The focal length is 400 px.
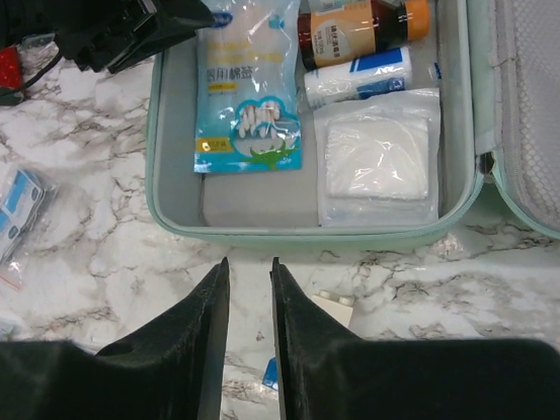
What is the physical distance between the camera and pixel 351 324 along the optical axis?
31.5 cm

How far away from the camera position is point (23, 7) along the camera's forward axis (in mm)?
200

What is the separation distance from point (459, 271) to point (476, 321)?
38 mm

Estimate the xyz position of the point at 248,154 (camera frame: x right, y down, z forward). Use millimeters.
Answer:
(-27, -47, 341)

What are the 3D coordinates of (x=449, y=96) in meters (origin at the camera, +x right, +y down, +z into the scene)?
(0.127, -0.085, 0.303)

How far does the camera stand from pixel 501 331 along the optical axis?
0.289 metres

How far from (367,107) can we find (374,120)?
0.019m

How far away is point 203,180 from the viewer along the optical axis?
1.198 ft

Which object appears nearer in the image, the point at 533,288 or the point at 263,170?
the point at 533,288

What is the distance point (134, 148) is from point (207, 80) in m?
0.116

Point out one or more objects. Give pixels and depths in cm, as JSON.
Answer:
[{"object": "gauze pack", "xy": [379, 168], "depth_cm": 30.8}]

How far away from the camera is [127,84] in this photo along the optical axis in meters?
0.422

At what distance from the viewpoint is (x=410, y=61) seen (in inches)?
12.84

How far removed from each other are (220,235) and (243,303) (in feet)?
0.312

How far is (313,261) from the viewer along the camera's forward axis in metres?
0.333

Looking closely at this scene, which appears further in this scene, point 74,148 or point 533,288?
point 74,148

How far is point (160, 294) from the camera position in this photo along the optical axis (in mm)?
364

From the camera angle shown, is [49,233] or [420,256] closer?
[420,256]
